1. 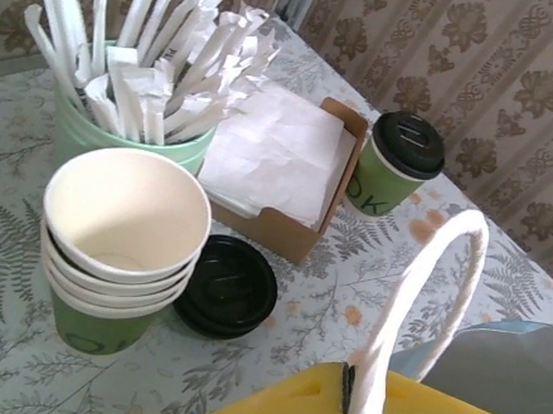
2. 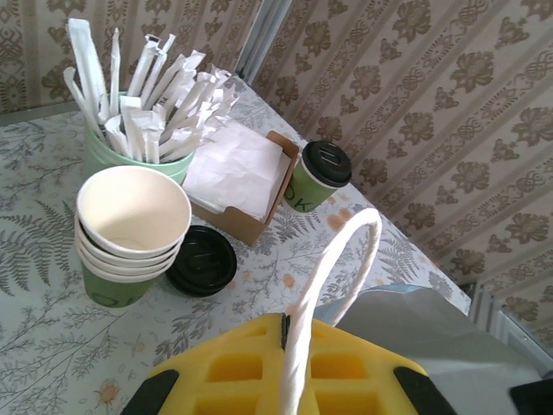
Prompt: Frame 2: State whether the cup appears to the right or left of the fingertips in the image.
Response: left

